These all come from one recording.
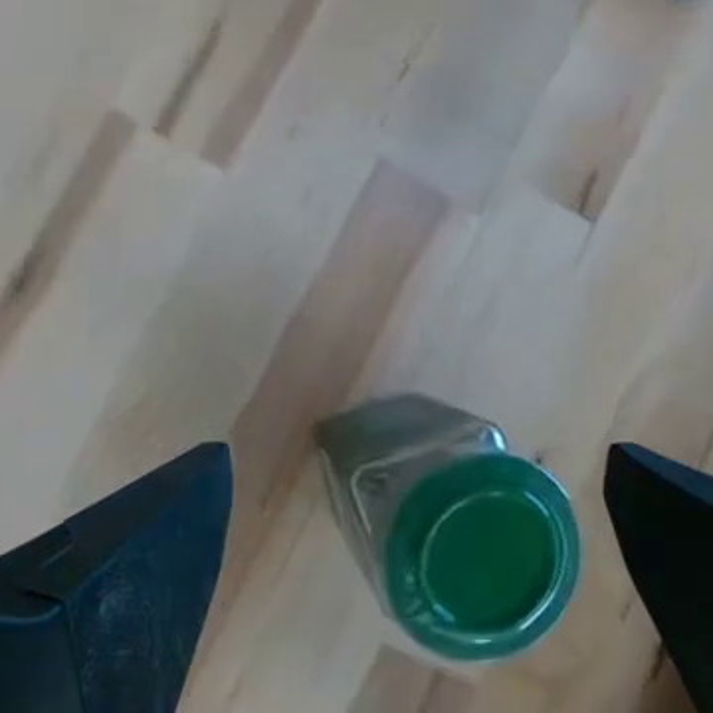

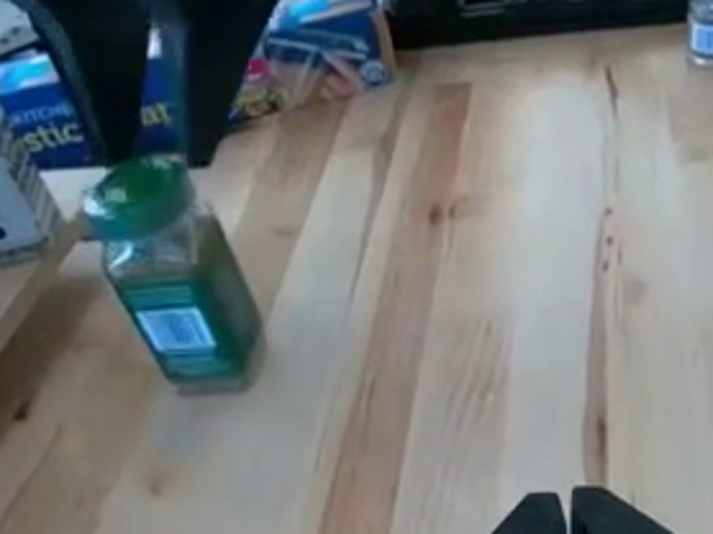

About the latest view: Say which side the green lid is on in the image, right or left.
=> left
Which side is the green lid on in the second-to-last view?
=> right
